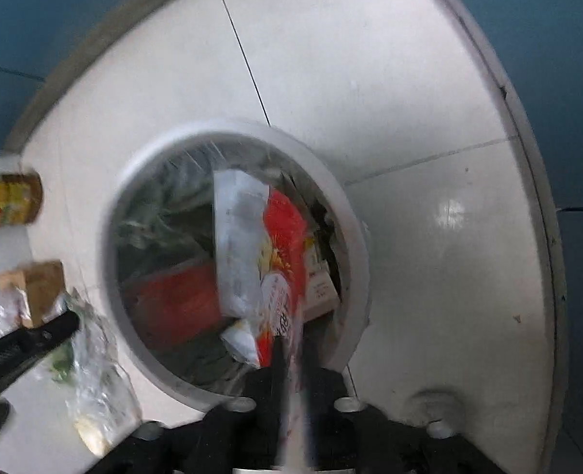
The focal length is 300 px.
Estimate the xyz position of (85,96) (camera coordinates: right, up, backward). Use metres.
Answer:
(-0.535, 0.386, -0.585)

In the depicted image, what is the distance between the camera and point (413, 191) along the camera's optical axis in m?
0.39

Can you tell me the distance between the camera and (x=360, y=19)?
0.39 meters

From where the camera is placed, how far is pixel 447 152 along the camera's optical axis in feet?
1.21

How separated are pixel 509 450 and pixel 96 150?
1100mm

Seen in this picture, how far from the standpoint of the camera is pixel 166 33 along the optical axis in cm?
49.6

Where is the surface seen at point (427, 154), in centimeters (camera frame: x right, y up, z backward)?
(18.9, 12.0, -38.0)

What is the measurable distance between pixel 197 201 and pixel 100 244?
0.10 metres

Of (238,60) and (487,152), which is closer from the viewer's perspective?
(487,152)

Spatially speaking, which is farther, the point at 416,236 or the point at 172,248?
the point at 416,236

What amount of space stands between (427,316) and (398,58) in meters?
0.39

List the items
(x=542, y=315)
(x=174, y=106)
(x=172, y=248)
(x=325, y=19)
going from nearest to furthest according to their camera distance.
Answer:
(x=172, y=248) < (x=542, y=315) < (x=325, y=19) < (x=174, y=106)

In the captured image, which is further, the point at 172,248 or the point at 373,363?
the point at 373,363

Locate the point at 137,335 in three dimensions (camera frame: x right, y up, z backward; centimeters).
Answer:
(-14.8, -9.0, -24.7)

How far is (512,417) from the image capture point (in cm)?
35.0

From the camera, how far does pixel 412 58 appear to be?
0.37 meters

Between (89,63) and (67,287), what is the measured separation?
628mm

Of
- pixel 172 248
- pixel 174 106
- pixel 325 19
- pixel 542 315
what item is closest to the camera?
pixel 172 248

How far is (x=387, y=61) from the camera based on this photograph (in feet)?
1.25

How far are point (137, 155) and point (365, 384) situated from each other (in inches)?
17.65

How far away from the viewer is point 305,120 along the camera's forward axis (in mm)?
428

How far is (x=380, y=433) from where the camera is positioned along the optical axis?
60mm

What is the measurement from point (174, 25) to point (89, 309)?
69.3cm
